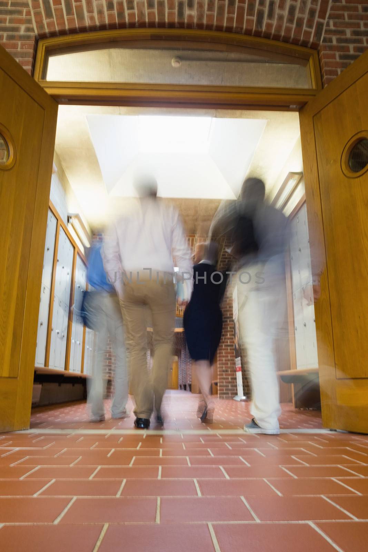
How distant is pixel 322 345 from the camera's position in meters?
2.45

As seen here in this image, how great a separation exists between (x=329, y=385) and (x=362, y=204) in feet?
3.61

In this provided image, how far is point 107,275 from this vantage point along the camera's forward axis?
2.71m

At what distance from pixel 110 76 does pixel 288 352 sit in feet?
15.6

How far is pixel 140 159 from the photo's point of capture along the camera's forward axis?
6012mm

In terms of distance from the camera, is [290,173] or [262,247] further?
[290,173]

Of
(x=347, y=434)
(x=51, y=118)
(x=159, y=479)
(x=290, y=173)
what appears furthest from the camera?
(x=290, y=173)

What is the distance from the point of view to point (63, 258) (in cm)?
614

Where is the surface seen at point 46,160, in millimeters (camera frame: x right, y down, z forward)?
(-931, -778, 2662)

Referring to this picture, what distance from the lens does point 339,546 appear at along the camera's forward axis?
2.42 feet

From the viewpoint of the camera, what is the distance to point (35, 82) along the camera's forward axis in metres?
2.65

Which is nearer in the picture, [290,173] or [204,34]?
[204,34]

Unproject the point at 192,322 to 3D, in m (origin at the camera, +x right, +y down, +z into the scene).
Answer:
(0.07, 0.37, 3.12)

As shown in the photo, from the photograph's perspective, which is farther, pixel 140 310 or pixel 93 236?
pixel 93 236

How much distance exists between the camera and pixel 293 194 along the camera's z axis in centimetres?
586

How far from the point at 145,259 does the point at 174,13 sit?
1.84 metres

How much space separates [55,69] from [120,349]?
216 cm

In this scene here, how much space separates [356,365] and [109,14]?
9.52ft

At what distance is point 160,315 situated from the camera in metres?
2.49

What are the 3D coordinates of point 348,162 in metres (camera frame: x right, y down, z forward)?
(1.04, -0.72, 2.49)

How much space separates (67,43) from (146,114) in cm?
184

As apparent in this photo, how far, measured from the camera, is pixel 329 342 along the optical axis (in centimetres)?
241

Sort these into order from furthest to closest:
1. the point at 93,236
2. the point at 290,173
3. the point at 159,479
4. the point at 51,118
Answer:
the point at 93,236, the point at 290,173, the point at 51,118, the point at 159,479
